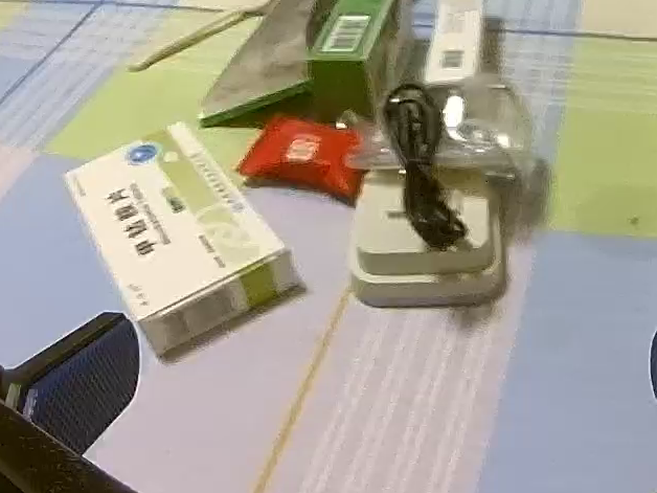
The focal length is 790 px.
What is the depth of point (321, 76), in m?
0.387
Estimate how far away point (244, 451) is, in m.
0.274
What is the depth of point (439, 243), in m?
0.301
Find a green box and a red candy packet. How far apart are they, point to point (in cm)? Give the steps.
Green box: pixel (359, 49), depth ~ 38.4 cm
Red candy packet: pixel (301, 153), depth ~ 38.1 cm
Gap in the image plane ~ 5.8 cm
Depth gap = 38.4 - 38.1 = 0.3 cm
Distance = sqrt(gap in the image plane**2 + depth gap**2) = sqrt(5.8**2 + 0.3**2) = 5.8 cm
